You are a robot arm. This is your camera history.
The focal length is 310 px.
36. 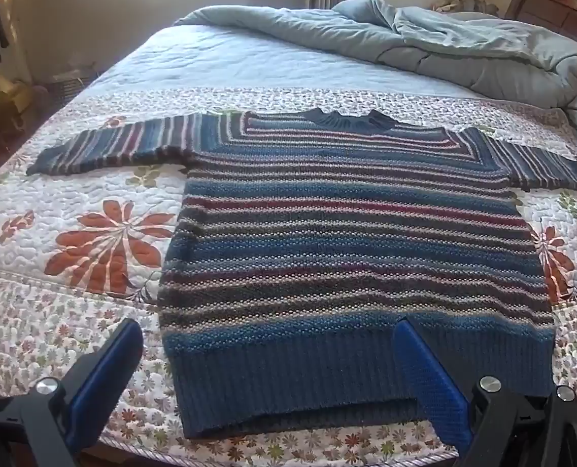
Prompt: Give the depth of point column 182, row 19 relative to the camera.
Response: about 1299 mm

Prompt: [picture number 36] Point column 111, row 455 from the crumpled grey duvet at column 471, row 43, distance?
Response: about 1219 mm

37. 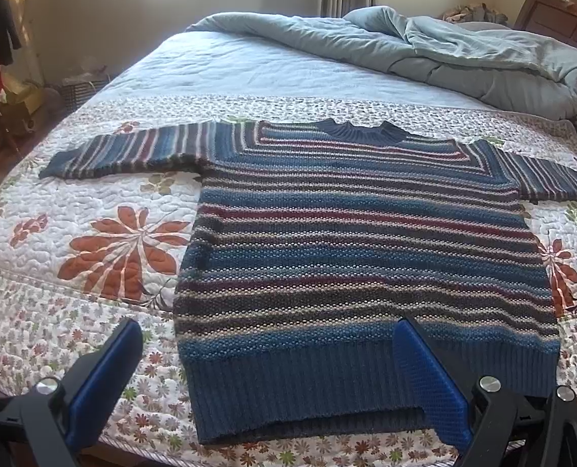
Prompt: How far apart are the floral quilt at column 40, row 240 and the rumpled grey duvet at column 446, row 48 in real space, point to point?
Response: about 1204 mm

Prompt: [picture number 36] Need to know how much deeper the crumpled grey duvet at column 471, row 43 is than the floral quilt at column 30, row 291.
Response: about 440 mm

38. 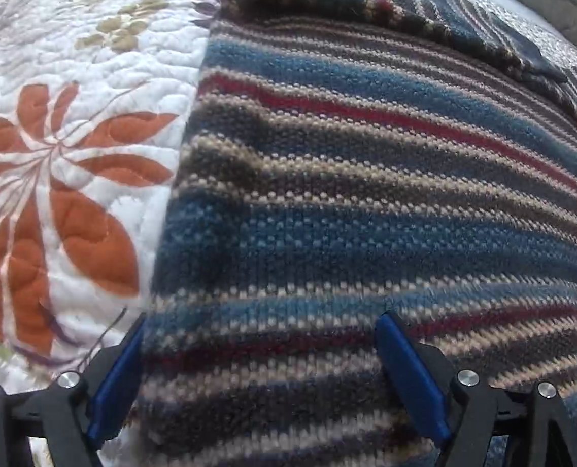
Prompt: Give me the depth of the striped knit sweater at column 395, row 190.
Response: about 134 mm

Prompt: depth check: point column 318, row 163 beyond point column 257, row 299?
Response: yes

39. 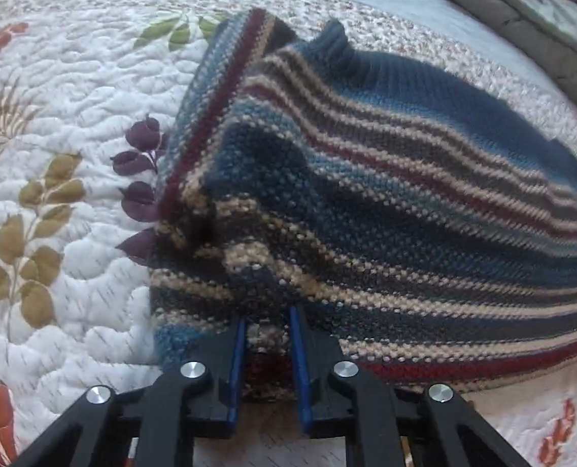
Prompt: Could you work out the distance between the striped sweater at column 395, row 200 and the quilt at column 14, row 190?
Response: about 207 mm

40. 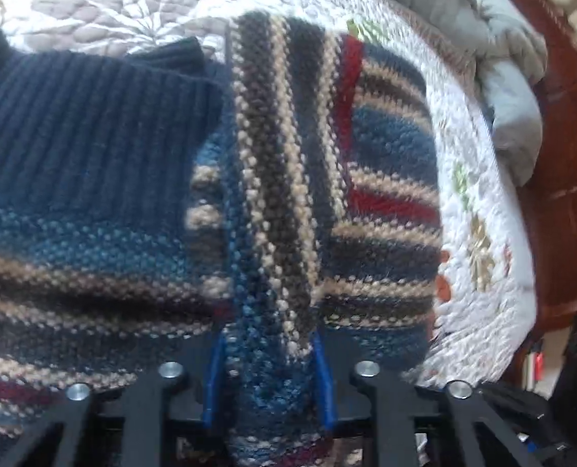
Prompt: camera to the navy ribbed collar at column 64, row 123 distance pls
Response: about 103 mm

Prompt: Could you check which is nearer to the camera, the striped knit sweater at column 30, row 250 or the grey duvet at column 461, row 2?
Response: the striped knit sweater

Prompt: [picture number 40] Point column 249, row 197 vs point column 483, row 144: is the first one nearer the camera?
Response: yes

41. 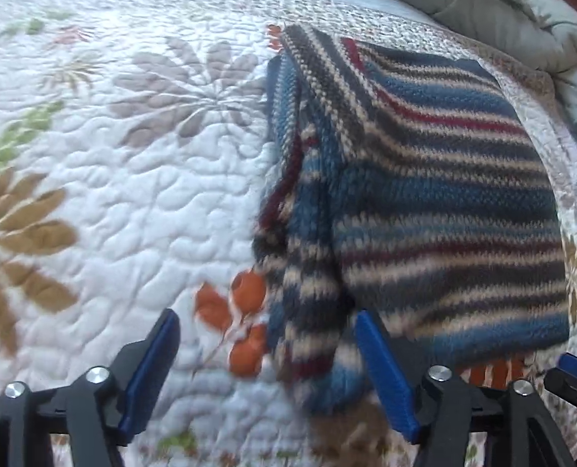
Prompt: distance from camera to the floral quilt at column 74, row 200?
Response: about 172 mm

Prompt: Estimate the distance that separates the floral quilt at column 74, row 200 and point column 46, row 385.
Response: about 122 mm

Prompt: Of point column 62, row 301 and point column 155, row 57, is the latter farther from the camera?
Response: yes

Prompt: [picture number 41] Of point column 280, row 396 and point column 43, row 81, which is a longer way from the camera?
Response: point column 43, row 81

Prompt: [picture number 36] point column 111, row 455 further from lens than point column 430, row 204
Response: no

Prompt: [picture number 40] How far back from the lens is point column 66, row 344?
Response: about 93 mm

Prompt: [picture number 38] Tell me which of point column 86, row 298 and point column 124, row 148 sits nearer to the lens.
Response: point column 86, row 298

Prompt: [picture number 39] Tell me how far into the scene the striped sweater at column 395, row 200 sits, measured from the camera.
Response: about 151 mm

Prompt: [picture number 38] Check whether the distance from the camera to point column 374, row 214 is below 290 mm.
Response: yes

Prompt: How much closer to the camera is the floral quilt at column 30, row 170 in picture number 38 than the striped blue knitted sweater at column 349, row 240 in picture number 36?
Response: 250 mm

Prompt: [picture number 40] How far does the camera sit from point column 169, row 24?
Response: about 180 mm

